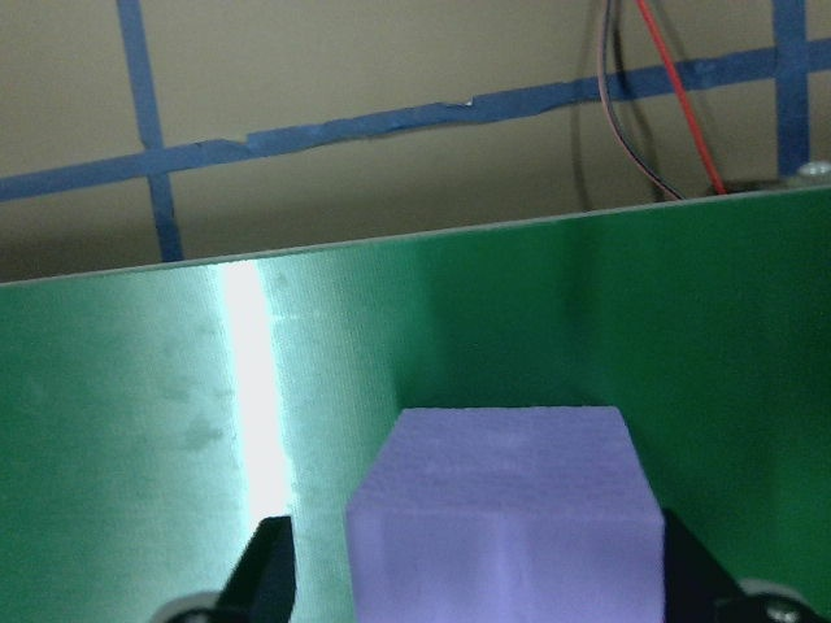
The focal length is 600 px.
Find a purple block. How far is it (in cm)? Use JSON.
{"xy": [504, 514], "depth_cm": 11.6}
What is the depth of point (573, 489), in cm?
12.2
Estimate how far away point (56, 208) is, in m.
0.26
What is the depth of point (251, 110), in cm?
23.5
